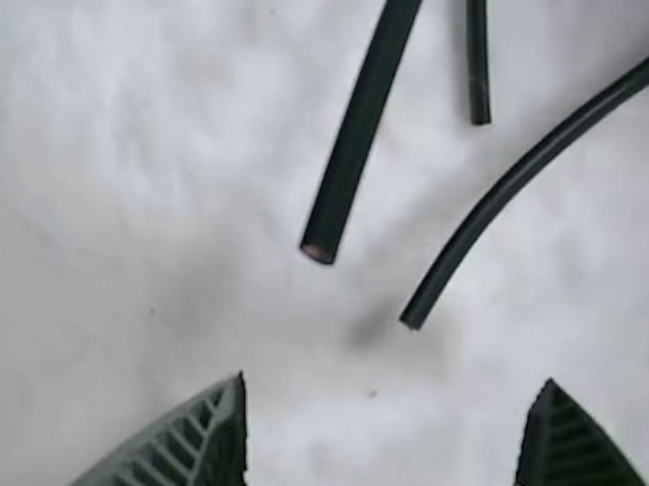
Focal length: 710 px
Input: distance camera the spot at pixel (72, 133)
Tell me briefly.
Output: About 14.4 centimetres.
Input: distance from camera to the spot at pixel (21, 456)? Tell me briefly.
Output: 15.2 centimetres.
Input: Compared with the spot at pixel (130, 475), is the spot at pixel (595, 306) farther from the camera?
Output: Yes
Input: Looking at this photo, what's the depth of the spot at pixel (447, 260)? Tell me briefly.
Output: Roughly 13.6 centimetres.
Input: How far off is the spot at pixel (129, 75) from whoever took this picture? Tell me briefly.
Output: Close to 14.2 centimetres.
